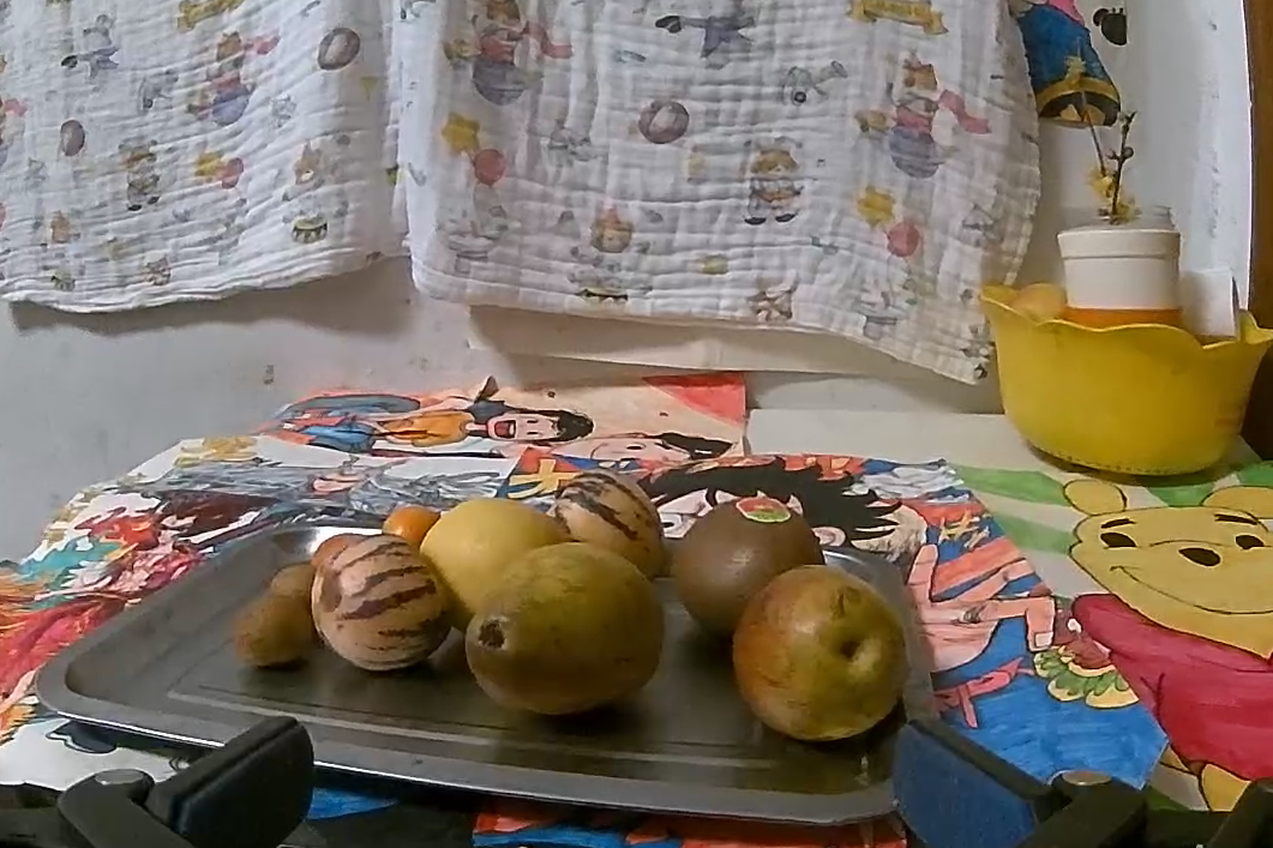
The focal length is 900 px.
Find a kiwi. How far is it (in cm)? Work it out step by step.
Position in the image: (736, 545)
Edge pixels: (681, 602), (796, 513)
Size in pixels = sqrt((796 - 681)**2 + (602 - 513)**2) = 145 px
Actual size ~ 5.3 cm
Distance = focal length * actual size / size in pixels = 900 * 5.3 / 145 = 32.9 cm
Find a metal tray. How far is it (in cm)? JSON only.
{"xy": [156, 669], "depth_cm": 30.8}
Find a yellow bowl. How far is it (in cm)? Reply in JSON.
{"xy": [1109, 400], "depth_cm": 45.6}
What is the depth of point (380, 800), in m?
0.237
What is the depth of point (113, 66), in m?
0.660
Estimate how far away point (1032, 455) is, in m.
0.554
